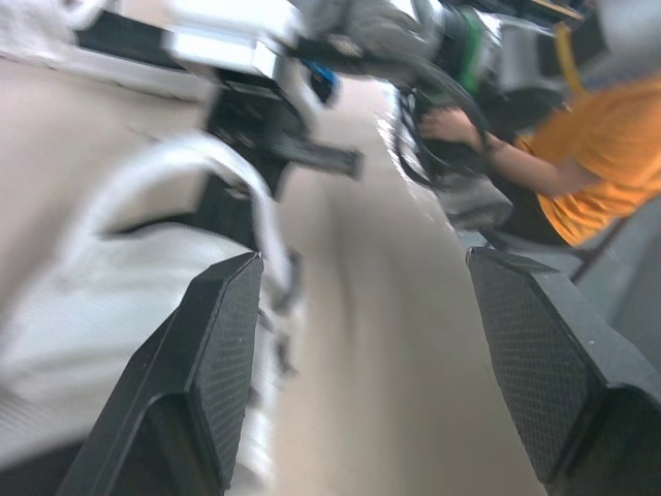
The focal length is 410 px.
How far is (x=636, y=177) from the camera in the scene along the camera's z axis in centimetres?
87.3

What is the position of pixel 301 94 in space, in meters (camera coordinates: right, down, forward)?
(-0.015, -0.076, 0.200)

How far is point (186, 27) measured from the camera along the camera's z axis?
14.4cm

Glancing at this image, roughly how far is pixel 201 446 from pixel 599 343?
63 mm

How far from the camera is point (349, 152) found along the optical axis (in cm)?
19.9

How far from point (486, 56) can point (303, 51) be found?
17.9 centimetres

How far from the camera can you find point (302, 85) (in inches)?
7.96

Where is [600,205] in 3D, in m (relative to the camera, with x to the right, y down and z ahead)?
(0.623, -0.098, 0.931)

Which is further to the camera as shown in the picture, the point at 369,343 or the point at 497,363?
the point at 369,343

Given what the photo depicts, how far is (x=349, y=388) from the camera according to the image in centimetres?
20.1

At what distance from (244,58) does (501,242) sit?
37.62 inches

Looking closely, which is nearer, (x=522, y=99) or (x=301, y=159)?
(x=301, y=159)

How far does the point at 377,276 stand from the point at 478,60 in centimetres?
17.0

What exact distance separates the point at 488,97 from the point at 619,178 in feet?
2.52

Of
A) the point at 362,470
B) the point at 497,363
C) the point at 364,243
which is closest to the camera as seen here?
the point at 497,363

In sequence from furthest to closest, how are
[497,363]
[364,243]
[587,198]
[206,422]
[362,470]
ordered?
[587,198], [364,243], [362,470], [497,363], [206,422]

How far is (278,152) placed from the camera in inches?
7.69

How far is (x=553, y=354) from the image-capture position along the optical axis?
0.215 feet

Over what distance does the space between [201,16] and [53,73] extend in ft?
0.86

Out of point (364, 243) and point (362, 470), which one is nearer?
point (362, 470)

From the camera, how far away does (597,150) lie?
87.1 centimetres

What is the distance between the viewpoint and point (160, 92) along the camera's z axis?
0.34m

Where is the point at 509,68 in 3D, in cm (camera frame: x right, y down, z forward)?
(13.0, -13.1, 29.4)
